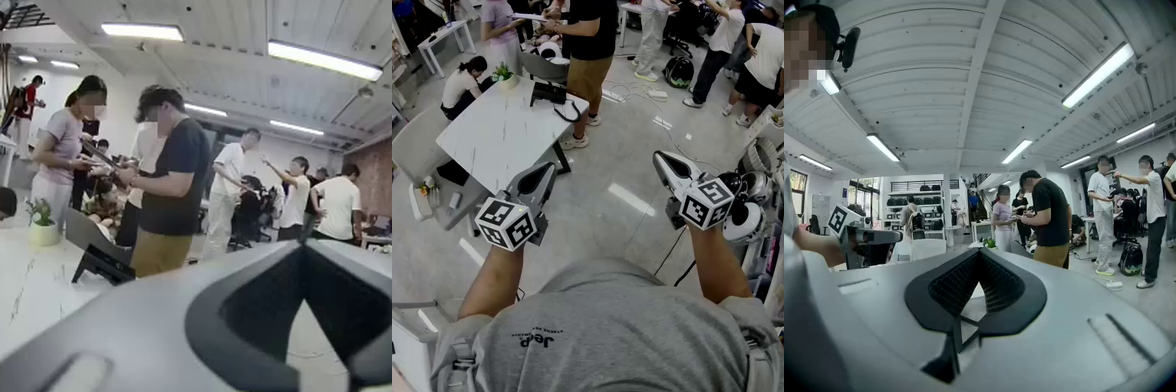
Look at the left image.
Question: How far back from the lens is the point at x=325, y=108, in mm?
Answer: 3095 mm

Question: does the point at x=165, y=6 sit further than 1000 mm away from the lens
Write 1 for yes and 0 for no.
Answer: 1

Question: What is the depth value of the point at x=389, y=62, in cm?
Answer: 124.1 cm

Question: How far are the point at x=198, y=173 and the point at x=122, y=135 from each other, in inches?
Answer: 154.8 in

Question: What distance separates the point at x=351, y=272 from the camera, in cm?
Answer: 6.2 cm

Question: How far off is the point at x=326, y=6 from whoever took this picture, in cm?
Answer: 105.5 cm

